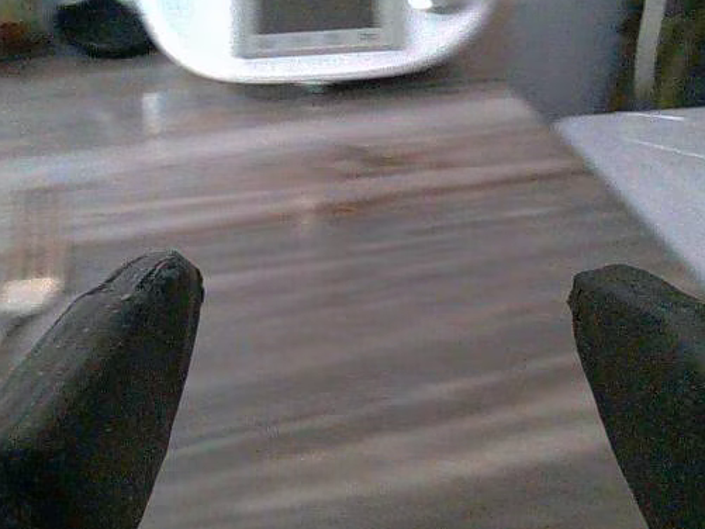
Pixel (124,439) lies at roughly 7.0 cm from the camera.
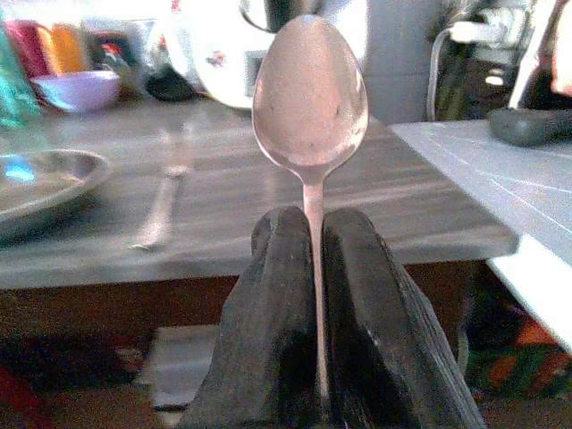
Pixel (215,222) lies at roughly 30.4 cm from the camera.
